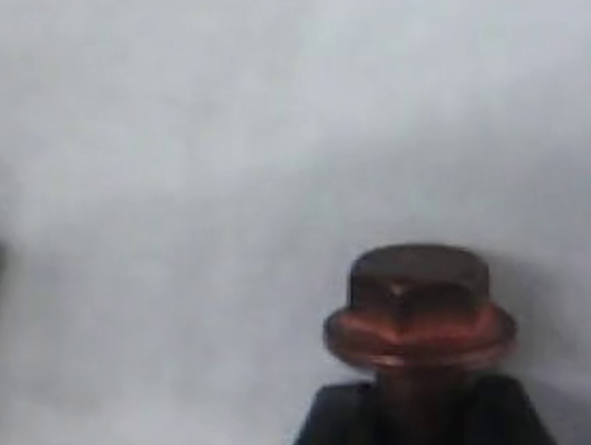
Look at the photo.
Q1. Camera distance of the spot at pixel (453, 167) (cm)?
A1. approximately 11.4 cm

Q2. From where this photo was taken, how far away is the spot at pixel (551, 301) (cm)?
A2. approximately 11.5 cm

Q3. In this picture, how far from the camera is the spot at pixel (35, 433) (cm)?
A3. approximately 12.9 cm

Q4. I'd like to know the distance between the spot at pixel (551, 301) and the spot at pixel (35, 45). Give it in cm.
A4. approximately 6.5 cm

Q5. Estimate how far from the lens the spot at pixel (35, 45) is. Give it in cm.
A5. approximately 12.1 cm

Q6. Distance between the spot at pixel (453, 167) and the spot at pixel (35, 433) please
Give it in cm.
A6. approximately 5.8 cm

